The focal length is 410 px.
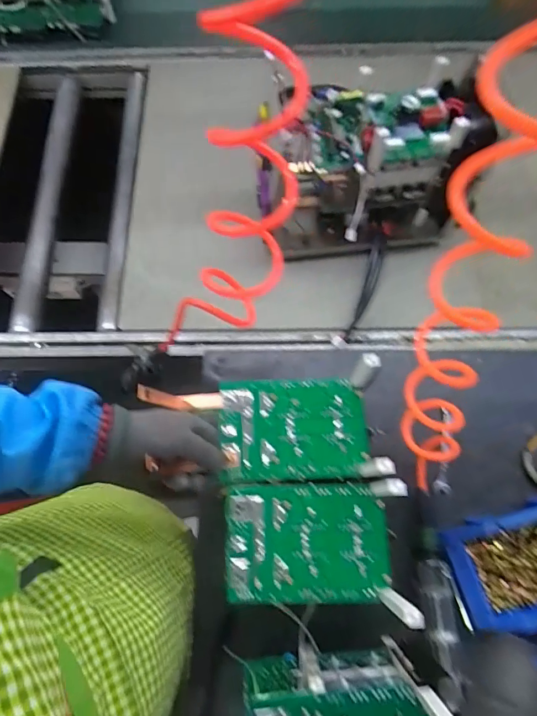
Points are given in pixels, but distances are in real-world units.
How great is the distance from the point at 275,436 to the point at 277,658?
26.1 cm

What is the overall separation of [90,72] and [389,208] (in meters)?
0.735

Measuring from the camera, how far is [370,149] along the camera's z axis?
20.69 inches

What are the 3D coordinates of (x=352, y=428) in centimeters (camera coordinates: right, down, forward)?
(9.6, 8.1, 47.0)

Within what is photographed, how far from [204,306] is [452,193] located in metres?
0.245

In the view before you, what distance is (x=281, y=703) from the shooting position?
388 mm

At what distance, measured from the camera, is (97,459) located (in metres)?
0.401

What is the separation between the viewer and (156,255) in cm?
71.2

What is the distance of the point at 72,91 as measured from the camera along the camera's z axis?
922mm

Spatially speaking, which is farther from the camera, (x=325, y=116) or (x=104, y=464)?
(x=325, y=116)

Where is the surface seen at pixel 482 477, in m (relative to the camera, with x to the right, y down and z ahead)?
(0.297, 0.166, 0.574)

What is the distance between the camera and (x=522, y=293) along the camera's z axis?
693mm

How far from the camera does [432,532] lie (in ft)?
1.728

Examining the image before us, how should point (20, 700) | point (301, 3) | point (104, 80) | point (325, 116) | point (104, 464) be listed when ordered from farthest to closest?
point (104, 80) > point (301, 3) > point (325, 116) > point (104, 464) > point (20, 700)

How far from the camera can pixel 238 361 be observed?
63.9 centimetres

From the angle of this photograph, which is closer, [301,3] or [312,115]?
[312,115]

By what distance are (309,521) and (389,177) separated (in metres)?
0.463

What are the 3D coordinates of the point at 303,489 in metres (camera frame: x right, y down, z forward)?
(0.038, 0.143, 0.451)

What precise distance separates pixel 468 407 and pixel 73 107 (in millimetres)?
1020

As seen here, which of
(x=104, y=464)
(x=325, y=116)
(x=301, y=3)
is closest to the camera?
(x=104, y=464)

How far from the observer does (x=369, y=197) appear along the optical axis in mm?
605

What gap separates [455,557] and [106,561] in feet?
1.319

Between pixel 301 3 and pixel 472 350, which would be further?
pixel 301 3
